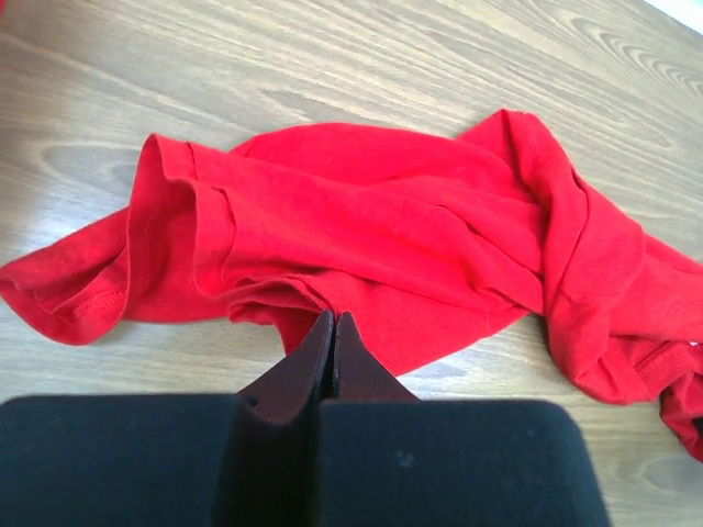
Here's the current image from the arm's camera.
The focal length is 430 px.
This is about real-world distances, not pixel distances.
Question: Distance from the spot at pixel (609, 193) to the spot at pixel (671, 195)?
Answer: Roughly 3.4 in

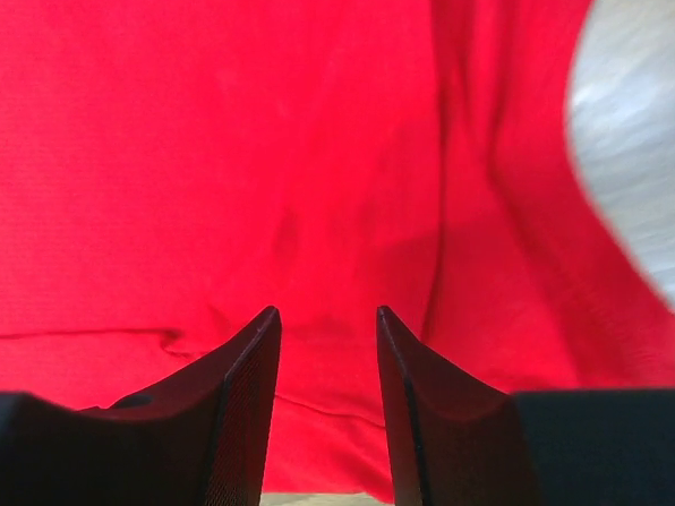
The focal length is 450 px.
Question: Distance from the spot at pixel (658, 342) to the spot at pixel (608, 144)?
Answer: Roughly 2.9 in

